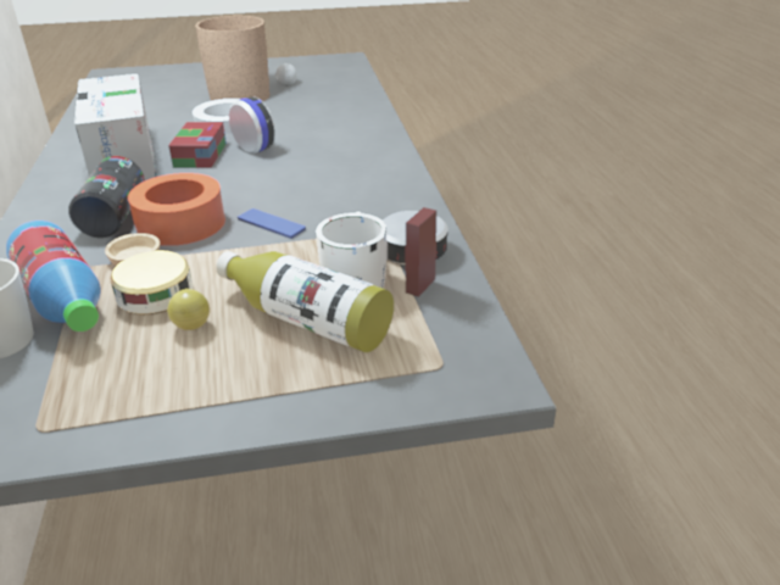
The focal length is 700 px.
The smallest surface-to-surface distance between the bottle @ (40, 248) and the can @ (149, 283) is 1cm.
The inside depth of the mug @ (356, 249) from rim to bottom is 7cm.
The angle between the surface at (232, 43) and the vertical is 0 deg.
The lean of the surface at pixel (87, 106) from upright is 90 deg.
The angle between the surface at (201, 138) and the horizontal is 1 deg.
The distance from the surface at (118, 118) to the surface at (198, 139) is 13cm.
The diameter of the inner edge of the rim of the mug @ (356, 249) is 7cm.
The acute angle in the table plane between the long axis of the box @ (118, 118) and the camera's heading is 18 deg.
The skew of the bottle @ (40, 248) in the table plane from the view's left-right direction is 54 deg.
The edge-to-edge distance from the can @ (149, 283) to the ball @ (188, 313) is 2cm.
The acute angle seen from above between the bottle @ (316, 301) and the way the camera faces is 56 deg.
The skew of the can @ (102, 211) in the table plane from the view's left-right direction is 88 deg.
